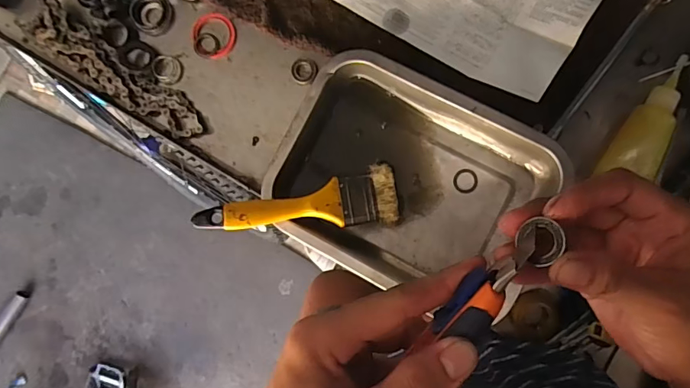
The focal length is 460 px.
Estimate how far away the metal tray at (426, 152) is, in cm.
44.0
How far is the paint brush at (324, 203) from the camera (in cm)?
42.8
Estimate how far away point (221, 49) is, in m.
0.473
